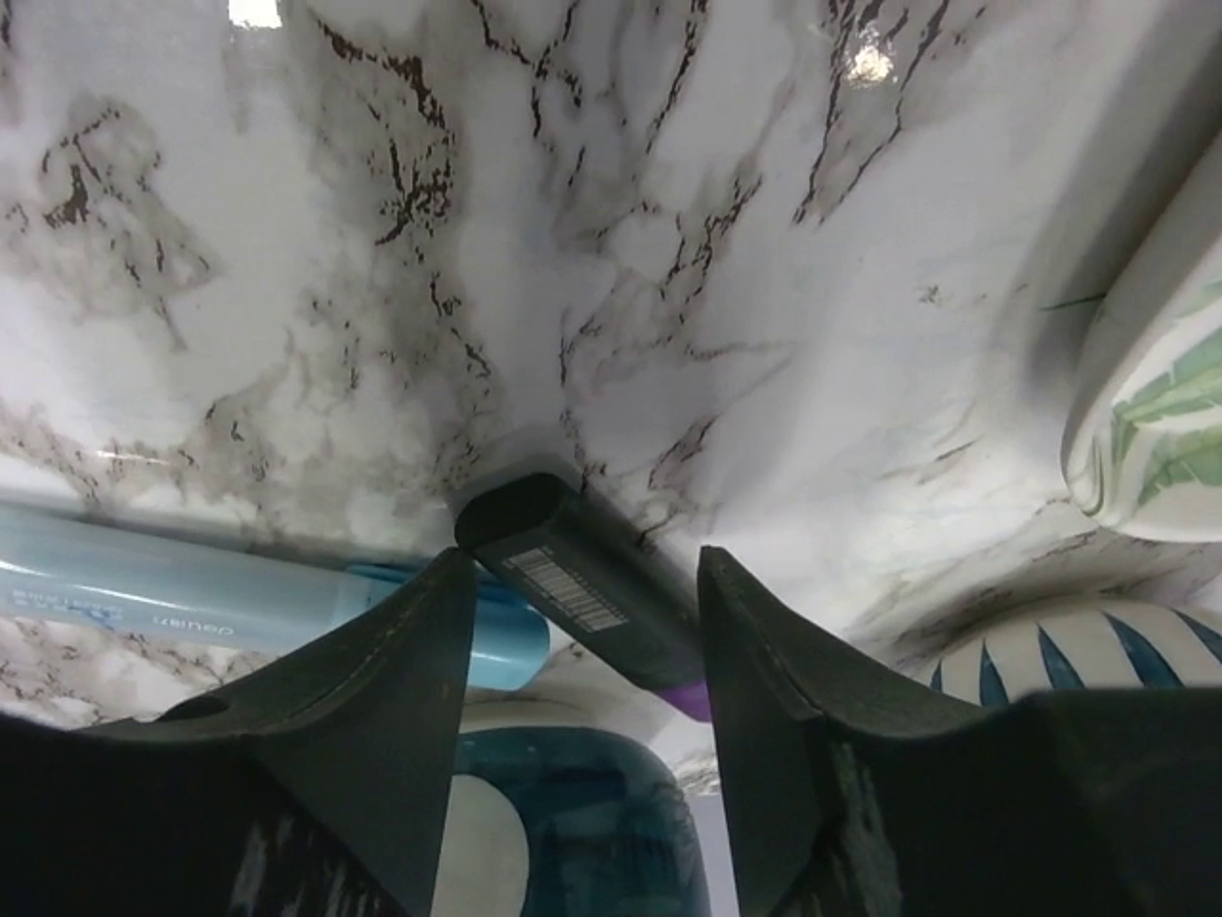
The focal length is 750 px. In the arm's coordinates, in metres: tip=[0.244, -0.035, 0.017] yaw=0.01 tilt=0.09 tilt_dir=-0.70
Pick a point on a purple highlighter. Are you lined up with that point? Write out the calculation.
Purple highlighter: at (531, 530)
Spot straight below the gripper: (585, 561)
Gap right in the image ≈ -0.009 m
Gap up in the image ≈ 0.020 m
Image right, in the arm's axes = (cos(yaw), sin(yaw)) = (cos(0.01), sin(0.01)) = (1.000, 0.010)
Image up, in the arm's axes = (-sin(yaw), cos(yaw)) = (-0.010, 1.000)
Move = gap right × image right + gap up × image up = -0.009 × (1.000, 0.010) + 0.020 × (-0.010, 1.000) = (-0.009, 0.020) m
New position = tip + move = (0.244, -0.035) + (-0.009, 0.020) = (0.235, -0.015) m
Length of the move = √((-0.009)² + 0.020²) = 0.022 m
Lined up (within 0.02 m)? 0.022 ≥ 0.02, so no
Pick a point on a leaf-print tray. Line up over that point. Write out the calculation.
Leaf-print tray: at (1142, 434)
Spot straight below the gripper: (585, 561)
Gap right in the image ≈ 0.098 m
Gap up in the image ≈ 0.030 m
Image right, in the arm's axes = (cos(yaw), sin(yaw)) = (cos(0.01), sin(0.01)) = (1.000, 0.010)
Image up, in the arm's axes = (-sin(yaw), cos(yaw)) = (-0.010, 1.000)
Move = gap right × image right + gap up × image up = 0.098 × (1.000, 0.010) + 0.030 × (-0.010, 1.000) = (0.098, 0.031) m
New position = tip + move = (0.244, -0.035) + (0.098, 0.031) = (0.342, -0.004) m
Length of the move = √(0.098² + 0.031²) = 0.103 m
Lined up before moving (within 0.02 m)? 0.103 ≥ 0.02, so no
